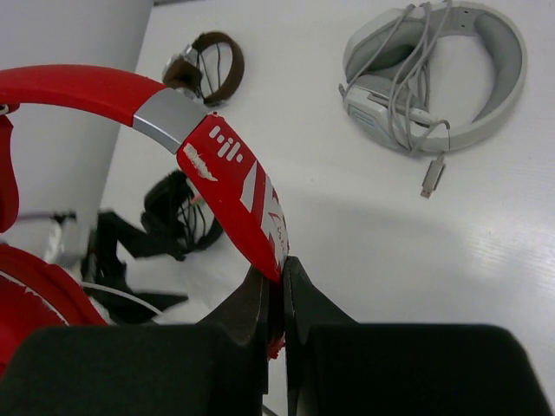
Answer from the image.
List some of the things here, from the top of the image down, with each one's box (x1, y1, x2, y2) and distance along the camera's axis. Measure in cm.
1. white headphones: [340, 0, 527, 153]; 39.2 cm
2. brown headphones: [162, 31, 245, 107]; 67.5 cm

